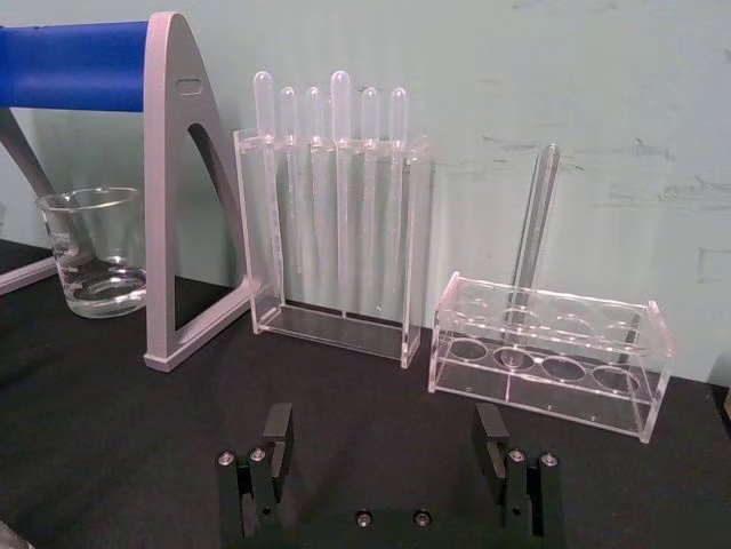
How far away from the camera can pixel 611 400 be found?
0.34m

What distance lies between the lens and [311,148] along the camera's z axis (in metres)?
0.37

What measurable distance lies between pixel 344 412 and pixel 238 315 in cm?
18.0

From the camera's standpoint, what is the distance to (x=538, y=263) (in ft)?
1.26

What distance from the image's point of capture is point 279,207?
17.82 inches

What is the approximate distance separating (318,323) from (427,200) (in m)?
0.16

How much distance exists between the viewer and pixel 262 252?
430 mm

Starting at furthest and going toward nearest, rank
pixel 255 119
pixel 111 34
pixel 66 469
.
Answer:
pixel 255 119, pixel 111 34, pixel 66 469

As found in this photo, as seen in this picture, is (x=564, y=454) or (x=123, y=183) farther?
(x=123, y=183)

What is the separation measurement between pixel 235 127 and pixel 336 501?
0.35 meters

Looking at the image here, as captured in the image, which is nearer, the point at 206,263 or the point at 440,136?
the point at 440,136

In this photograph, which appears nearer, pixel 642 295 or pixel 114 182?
pixel 642 295

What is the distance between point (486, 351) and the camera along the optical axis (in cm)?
39.3

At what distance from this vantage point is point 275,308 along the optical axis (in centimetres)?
46.1

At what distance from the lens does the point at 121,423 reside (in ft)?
1.05

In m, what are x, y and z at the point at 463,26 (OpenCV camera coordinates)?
(0.076, -0.186, 0.336)

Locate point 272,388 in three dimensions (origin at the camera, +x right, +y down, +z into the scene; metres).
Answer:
(-0.072, 0.091, 0.360)

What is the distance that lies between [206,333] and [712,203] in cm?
42.0

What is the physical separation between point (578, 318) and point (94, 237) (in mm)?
451

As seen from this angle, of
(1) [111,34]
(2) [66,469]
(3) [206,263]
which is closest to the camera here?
(2) [66,469]

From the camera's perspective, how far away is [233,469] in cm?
13.6

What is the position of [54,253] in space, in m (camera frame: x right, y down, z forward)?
(-0.304, -0.021, 0.439)

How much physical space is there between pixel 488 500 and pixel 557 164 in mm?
247
